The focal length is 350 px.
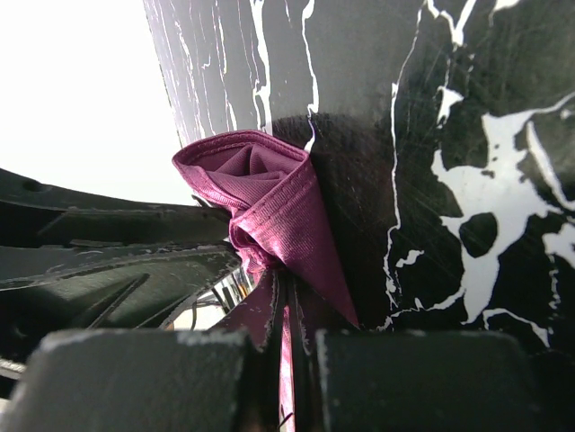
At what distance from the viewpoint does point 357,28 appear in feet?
0.234

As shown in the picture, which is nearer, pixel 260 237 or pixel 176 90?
pixel 260 237

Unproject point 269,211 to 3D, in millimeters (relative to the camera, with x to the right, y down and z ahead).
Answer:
(-6, -3, 106)

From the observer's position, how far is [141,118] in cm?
56.7

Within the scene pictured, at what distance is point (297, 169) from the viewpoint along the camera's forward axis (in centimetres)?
10.7

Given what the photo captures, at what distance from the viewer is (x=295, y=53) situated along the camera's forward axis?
0.100 metres

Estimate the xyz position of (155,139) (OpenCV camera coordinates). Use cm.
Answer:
(-23.2, -13.8, 60.1)

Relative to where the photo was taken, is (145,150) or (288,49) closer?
(288,49)

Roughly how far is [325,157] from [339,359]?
0.246 feet

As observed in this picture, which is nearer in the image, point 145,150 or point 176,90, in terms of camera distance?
point 176,90

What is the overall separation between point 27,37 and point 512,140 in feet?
1.894

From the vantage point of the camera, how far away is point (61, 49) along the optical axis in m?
0.461

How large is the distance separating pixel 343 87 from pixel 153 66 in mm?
525

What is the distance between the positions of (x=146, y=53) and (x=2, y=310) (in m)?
0.479

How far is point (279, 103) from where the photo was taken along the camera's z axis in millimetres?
123

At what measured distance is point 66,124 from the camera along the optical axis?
52.8 cm

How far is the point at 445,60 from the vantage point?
5.4 cm

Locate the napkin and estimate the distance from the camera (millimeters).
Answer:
(279, 202), 106 millimeters
